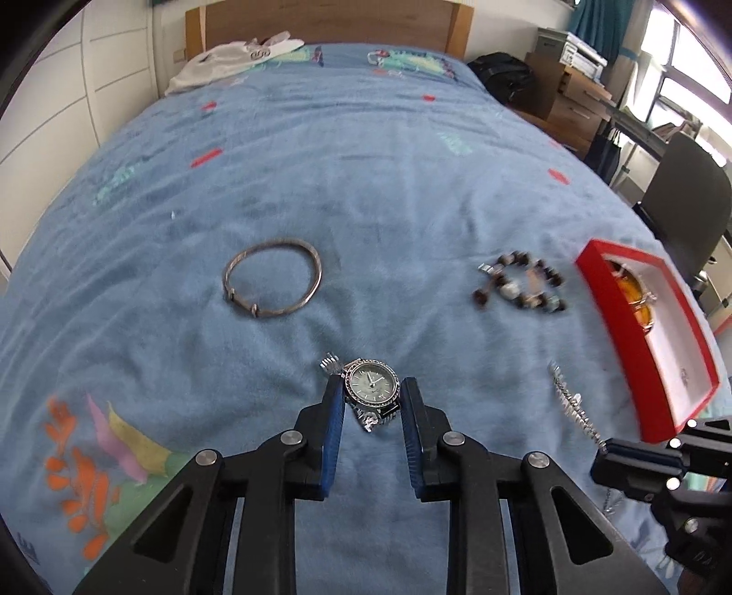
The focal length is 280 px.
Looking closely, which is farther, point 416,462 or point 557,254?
point 557,254

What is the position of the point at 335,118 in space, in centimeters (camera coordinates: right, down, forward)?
(-5.7, -30.8, 37.0)

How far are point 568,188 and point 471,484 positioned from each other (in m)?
0.486

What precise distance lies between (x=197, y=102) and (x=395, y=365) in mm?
840

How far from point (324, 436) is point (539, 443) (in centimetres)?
13.7

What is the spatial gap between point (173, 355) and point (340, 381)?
0.377ft

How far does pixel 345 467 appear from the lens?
13.0 cm

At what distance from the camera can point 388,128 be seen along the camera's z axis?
0.358 meters

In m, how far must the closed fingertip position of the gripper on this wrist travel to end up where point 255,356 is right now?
0.073

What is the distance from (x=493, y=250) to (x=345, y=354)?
15.1 centimetres

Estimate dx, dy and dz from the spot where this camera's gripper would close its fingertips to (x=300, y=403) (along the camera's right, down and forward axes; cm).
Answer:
(-3.8, 1.5, 1.4)

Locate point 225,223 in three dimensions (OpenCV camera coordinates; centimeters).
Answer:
(-12.4, -7.5, 20.8)

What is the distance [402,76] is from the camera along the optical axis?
728 mm

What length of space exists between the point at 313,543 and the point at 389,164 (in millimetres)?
337

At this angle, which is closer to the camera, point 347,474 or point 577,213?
point 347,474

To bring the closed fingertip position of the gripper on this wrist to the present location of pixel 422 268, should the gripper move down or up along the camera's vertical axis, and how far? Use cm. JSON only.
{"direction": "up", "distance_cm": 6.6}

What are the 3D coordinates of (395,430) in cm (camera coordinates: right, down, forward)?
(1.3, 6.4, 14.3)

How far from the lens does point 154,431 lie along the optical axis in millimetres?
119

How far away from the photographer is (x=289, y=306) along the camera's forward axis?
0.174 m

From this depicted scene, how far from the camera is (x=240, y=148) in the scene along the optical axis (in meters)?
0.292

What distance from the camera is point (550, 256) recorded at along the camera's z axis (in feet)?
0.744

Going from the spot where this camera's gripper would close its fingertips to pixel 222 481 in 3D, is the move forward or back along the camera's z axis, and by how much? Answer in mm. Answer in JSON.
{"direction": "back", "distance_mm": 69}

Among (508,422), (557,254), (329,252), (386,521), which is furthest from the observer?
(557,254)

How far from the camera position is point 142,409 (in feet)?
0.404

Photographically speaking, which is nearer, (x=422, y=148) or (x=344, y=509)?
(x=344, y=509)

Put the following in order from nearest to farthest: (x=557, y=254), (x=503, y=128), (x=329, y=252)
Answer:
(x=329, y=252) < (x=557, y=254) < (x=503, y=128)

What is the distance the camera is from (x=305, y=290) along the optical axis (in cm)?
18.2
